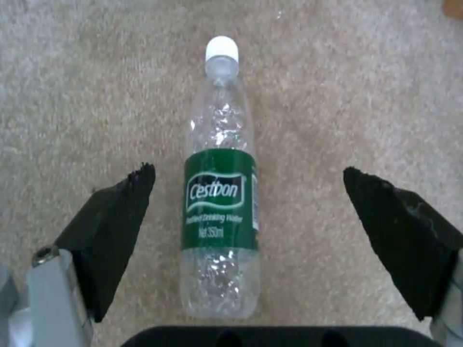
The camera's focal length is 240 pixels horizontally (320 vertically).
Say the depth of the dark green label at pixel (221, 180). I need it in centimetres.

roughly 17.2 centimetres

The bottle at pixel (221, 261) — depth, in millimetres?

roughly 160 millimetres

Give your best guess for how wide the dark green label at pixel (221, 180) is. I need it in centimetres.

roughly 5.6 centimetres

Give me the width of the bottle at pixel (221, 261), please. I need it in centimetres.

roughly 5.7 centimetres

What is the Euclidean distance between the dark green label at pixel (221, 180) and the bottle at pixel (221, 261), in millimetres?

roughly 43 millimetres

